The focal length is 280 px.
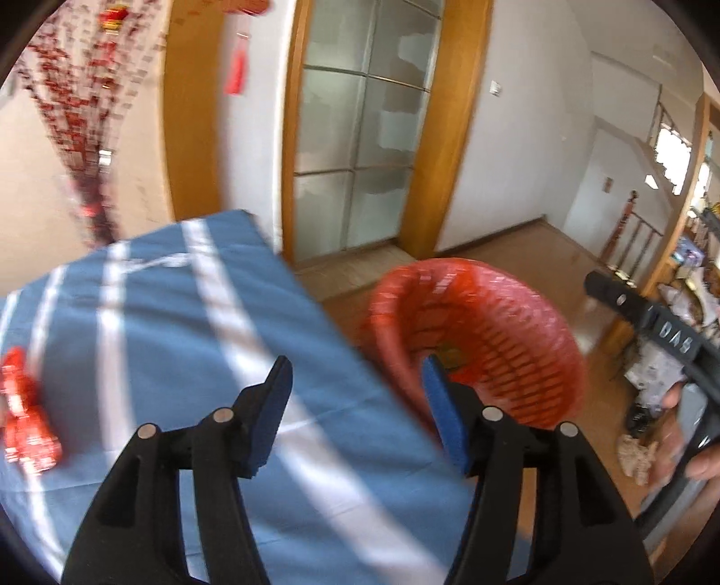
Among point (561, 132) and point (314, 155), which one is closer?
point (314, 155)

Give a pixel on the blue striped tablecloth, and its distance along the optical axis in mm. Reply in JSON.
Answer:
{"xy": [158, 324], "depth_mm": 216}

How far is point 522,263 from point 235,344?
243.4 centimetres

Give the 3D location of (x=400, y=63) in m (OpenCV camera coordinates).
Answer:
(0.217, -1.182, 1.042)

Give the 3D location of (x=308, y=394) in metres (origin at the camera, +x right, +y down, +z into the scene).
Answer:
(-0.037, 0.076, 0.195)

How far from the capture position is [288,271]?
12.10 inches

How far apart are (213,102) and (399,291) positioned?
2.289ft

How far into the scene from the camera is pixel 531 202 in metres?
2.424

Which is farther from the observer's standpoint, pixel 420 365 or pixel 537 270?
pixel 537 270

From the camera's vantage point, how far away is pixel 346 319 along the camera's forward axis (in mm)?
1322

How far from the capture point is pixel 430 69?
3.735 ft

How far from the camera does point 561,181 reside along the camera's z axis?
279.5cm

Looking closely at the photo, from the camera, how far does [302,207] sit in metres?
1.303

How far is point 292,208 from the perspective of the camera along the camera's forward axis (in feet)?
2.992

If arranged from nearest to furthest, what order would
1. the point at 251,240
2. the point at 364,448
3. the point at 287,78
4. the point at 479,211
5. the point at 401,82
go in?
the point at 364,448, the point at 251,240, the point at 287,78, the point at 401,82, the point at 479,211

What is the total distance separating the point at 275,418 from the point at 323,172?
1327mm

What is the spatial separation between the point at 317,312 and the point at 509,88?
6.185 feet

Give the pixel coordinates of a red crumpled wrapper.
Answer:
(25, 419)

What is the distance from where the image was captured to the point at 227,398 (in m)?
0.180
